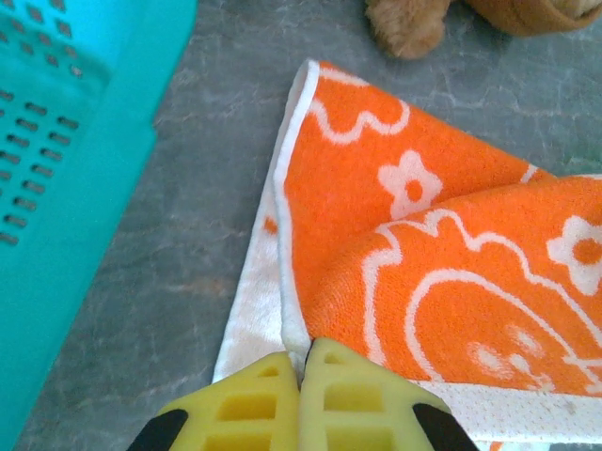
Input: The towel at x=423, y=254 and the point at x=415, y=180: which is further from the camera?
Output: The point at x=415, y=180.
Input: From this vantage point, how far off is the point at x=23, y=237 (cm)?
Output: 17.5 centimetres.
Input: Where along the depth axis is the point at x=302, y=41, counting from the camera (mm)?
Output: 229 millimetres.
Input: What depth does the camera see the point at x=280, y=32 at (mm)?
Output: 225 millimetres.
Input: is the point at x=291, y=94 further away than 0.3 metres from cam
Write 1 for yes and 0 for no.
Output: 0
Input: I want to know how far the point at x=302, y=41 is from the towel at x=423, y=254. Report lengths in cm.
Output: 14.9 centimetres.
